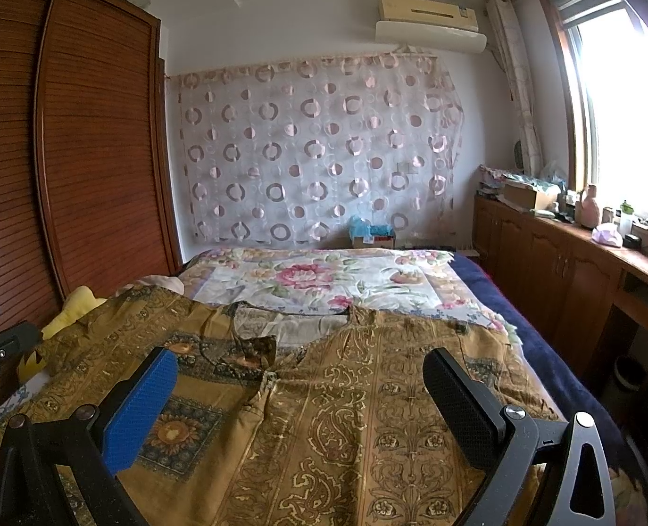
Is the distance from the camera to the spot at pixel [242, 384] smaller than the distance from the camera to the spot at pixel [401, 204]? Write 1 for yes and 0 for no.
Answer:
1
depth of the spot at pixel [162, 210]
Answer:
51.5 inches
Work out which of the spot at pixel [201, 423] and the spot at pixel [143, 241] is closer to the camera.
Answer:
the spot at pixel [201, 423]
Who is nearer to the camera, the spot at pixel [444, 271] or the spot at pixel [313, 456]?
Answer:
the spot at pixel [313, 456]
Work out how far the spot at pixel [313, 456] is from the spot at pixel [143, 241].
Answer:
49.9 inches
